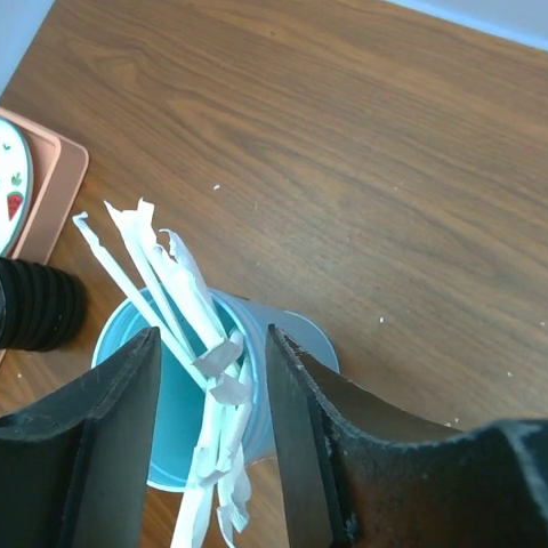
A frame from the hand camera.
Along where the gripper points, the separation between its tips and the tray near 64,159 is 33 centimeters.
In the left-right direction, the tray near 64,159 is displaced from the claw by 16 centimeters left.
